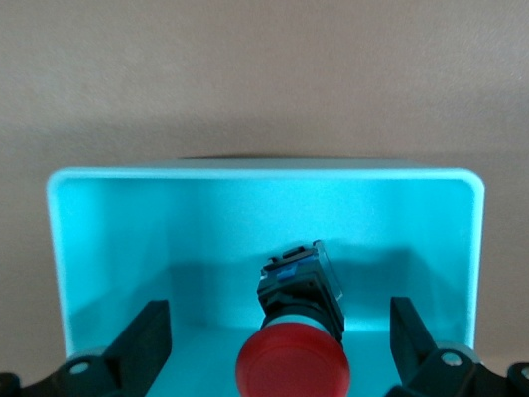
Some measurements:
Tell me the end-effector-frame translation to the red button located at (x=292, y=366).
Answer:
0.6cm right; 0.0cm down; 4.0cm back
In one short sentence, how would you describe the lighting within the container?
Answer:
The interior is partly brightly lit, with soft shadows across its walls and base.
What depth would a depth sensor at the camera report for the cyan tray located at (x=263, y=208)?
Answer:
20.0cm
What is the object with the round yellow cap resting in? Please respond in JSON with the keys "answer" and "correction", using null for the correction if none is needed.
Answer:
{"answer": "a bright cyan container", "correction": "The round cap is red, not yellow."}
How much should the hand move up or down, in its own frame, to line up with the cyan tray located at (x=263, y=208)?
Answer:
3.5cm up
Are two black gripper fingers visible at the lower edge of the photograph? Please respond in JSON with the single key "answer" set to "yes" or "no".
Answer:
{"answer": "yes"}
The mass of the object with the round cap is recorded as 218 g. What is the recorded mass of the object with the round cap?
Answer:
218 g
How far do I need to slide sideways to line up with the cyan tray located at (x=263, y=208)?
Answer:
1.2cm left
